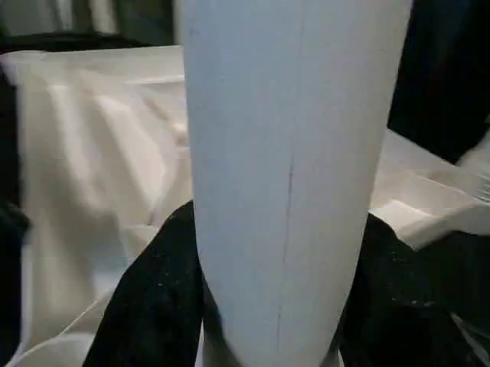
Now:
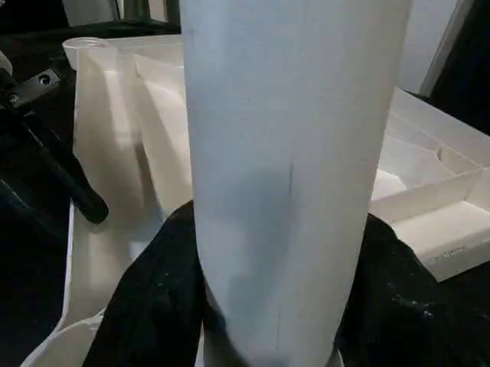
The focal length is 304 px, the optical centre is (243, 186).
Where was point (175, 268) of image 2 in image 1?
on the gripper
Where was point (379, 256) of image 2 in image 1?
on the gripper
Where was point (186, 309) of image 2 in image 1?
on the gripper
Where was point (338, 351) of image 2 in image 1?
on the gripper
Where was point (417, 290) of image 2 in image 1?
on the gripper
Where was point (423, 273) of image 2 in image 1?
on the gripper
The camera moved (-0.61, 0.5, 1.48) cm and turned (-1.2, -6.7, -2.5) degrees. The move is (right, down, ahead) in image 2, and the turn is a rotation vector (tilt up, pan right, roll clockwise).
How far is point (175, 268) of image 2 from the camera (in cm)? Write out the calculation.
Same point in image 1: it moves with the camera, so can't triangulate
Depth by eye: about 6.2 cm
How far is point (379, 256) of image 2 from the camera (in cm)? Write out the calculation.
Same point in image 1: it moves with the camera, so can't triangulate
Depth by eye: about 6.6 cm
